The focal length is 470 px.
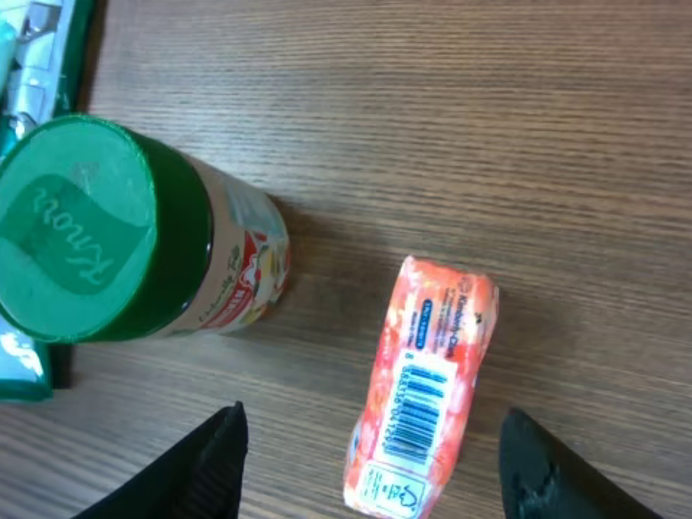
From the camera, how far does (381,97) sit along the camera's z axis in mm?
198

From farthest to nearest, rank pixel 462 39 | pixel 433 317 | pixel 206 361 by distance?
pixel 206 361 → pixel 462 39 → pixel 433 317

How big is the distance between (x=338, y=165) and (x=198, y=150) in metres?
0.072

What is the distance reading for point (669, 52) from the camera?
0.163 metres

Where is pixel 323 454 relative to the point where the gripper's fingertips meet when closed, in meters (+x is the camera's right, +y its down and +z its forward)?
(-0.014, 0.045, 0.097)

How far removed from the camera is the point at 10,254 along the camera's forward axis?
5.61 inches

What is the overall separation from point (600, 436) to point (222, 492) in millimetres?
137

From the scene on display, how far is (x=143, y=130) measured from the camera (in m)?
0.237

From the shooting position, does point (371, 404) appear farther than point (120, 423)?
No

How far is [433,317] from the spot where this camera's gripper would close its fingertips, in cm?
4.3

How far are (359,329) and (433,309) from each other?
6.8 centimetres

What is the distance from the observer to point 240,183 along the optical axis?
178mm

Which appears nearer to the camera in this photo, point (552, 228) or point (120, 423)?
point (552, 228)

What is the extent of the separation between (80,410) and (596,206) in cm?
24.9

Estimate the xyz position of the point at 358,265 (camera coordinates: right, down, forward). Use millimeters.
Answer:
(5, 3, 195)

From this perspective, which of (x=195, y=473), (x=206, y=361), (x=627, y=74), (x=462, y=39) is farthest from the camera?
(x=206, y=361)

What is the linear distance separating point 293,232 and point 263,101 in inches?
2.51

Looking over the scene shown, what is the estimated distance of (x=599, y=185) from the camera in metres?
0.167

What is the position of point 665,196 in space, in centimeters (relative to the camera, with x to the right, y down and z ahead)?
(11.4, -2.2, 16.0)

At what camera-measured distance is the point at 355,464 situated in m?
0.133

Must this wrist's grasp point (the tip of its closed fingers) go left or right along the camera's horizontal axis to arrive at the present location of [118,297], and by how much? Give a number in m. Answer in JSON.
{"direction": "left", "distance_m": 0.065}

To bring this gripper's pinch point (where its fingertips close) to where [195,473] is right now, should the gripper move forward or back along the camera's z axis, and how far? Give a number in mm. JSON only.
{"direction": "back", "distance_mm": 24}

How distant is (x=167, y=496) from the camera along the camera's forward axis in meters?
0.063

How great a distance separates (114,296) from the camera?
128 millimetres

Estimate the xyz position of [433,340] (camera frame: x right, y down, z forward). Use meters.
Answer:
(0.024, 0.022, 0.128)

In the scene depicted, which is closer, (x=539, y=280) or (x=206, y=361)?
(x=539, y=280)

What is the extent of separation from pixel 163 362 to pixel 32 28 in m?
0.182
